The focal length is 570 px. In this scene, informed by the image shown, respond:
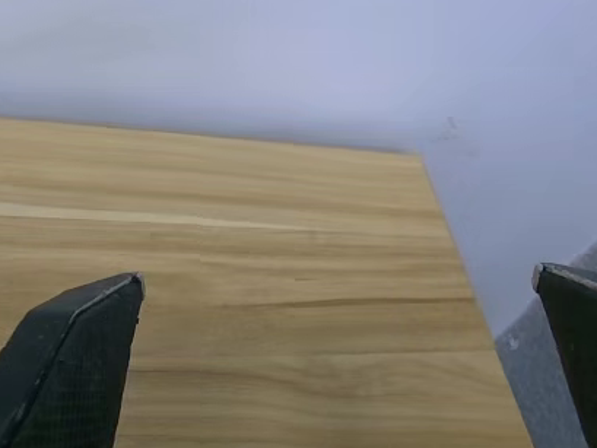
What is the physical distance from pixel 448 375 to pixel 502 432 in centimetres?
2.7

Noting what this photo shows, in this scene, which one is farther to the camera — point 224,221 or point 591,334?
point 224,221

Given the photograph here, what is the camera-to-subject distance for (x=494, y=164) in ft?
1.257

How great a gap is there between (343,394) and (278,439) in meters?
0.031

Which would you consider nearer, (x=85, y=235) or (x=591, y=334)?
(x=591, y=334)

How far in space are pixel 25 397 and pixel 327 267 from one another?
18.1 cm

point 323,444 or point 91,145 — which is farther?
point 91,145

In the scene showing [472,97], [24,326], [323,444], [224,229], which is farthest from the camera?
[472,97]

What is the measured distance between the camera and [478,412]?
0.685 feet

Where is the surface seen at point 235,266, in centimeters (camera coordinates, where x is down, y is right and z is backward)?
(1.6, -2.5, -22.4)

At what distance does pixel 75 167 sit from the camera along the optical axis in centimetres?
23.6

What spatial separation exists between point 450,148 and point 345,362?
0.642 ft

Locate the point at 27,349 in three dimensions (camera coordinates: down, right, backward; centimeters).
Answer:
(1.5, -3.3, -6.9)

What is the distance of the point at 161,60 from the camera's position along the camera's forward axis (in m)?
0.273

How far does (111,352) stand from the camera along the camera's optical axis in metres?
0.086

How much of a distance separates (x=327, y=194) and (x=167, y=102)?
9.7 centimetres

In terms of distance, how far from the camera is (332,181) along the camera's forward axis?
0.276 m

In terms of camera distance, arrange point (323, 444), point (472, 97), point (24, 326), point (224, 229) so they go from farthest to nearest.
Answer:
1. point (472, 97)
2. point (224, 229)
3. point (323, 444)
4. point (24, 326)

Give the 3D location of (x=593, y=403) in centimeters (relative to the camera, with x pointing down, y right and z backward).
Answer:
(2.7, 4.4, -8.4)

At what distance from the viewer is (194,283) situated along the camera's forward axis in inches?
8.38

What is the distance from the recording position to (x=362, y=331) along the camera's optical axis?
0.220 metres

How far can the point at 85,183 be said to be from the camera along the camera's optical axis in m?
0.231
